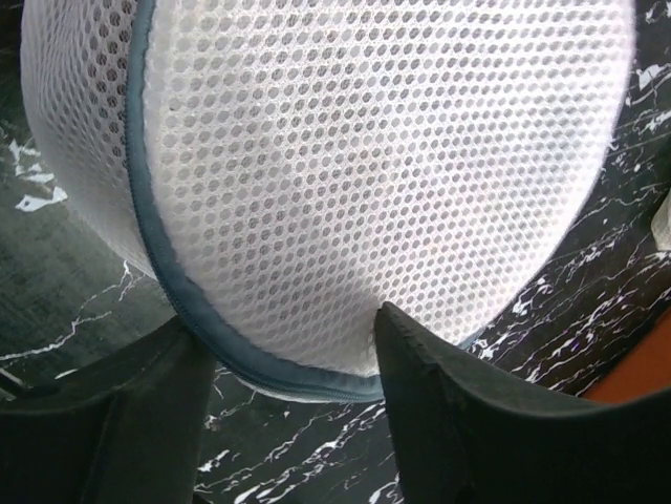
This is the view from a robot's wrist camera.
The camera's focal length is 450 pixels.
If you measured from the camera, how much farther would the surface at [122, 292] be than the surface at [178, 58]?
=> 15.4 cm.
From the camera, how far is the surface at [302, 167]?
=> 10.8 cm.
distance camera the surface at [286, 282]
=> 11.7 cm.
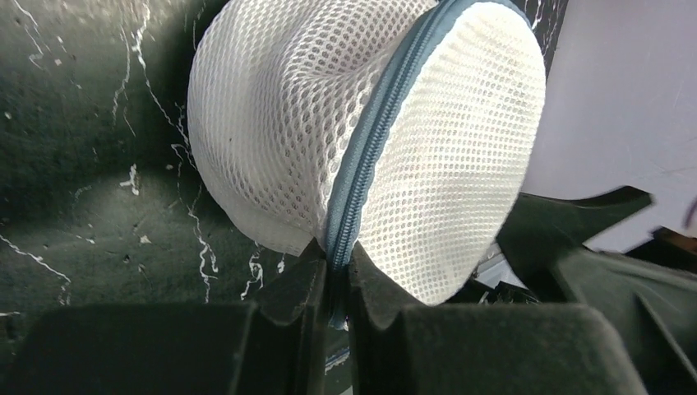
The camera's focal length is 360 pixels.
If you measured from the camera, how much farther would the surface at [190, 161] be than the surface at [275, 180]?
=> 7.5 cm.
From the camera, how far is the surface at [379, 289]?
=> 8.9 cm.
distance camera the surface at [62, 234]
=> 16.9 cm.
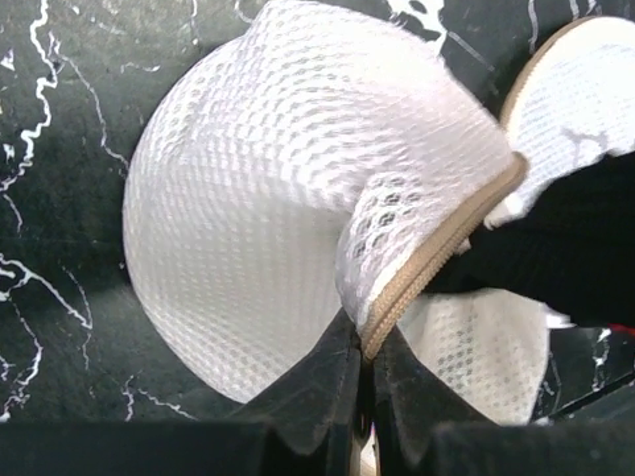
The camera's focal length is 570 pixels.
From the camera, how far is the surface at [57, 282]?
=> 21.9 cm.
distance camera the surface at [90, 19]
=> 20.5 cm.
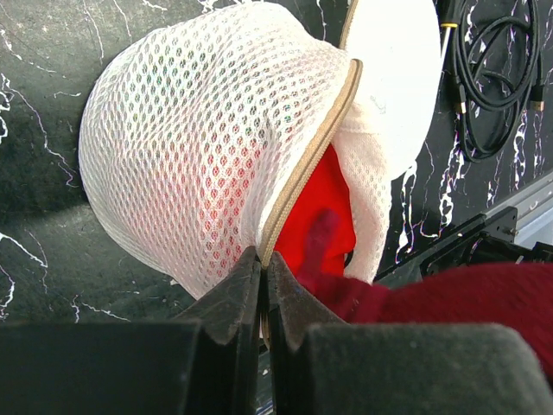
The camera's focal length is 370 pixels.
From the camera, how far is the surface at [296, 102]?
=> 13.8 cm.
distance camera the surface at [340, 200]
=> 23.8 cm.
